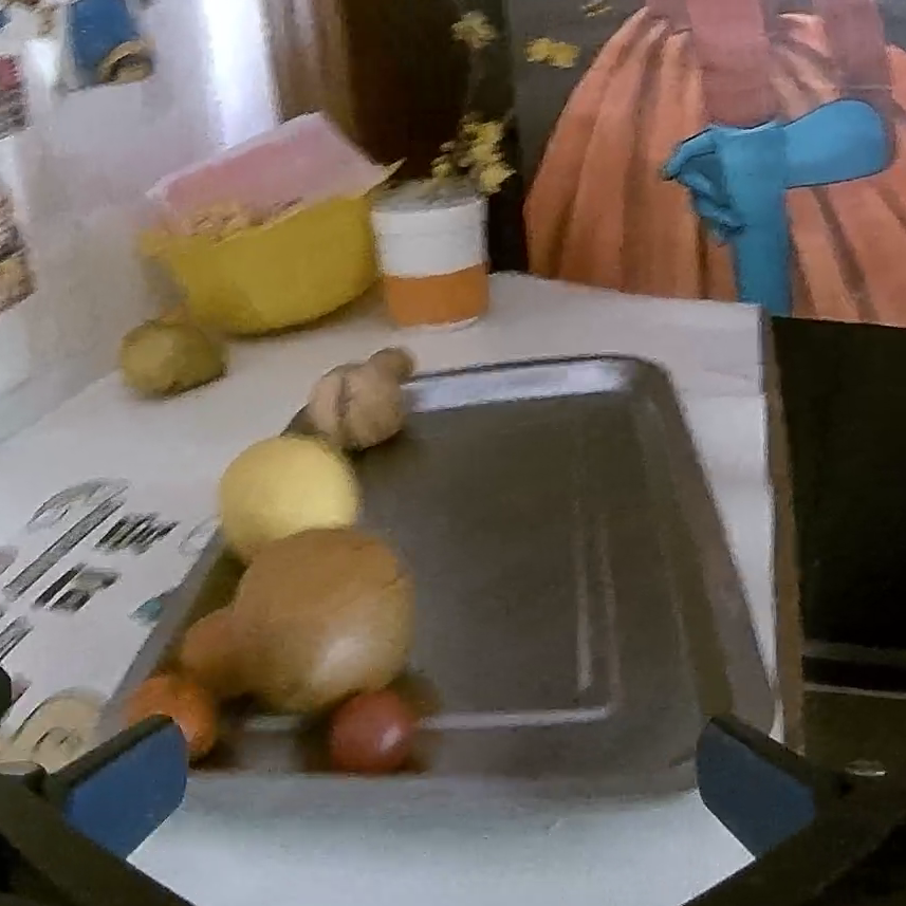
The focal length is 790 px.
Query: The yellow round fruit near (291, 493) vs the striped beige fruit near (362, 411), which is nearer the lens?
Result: the yellow round fruit
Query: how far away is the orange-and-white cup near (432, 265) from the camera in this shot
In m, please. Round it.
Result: 0.54 m
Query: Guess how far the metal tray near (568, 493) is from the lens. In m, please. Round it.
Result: 0.34 m
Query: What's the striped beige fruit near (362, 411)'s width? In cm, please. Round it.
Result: 6 cm
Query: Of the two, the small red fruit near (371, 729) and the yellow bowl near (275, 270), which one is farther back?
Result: the yellow bowl
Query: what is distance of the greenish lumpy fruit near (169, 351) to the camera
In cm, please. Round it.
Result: 50 cm
